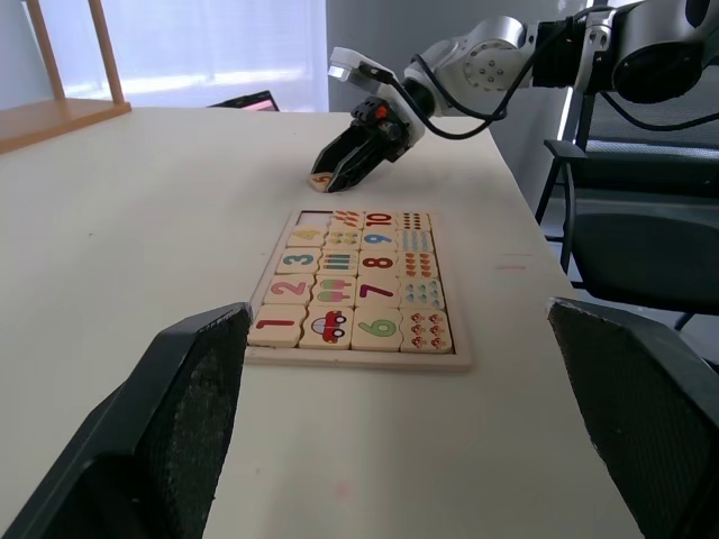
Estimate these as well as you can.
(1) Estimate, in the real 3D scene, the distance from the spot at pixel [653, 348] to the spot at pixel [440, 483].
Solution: I get 5 in.
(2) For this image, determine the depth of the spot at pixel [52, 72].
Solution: Around 29 in.
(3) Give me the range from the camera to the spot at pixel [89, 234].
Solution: Its depth is about 14 in.
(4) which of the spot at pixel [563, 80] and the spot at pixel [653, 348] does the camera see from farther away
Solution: I'd go with the spot at pixel [563, 80].
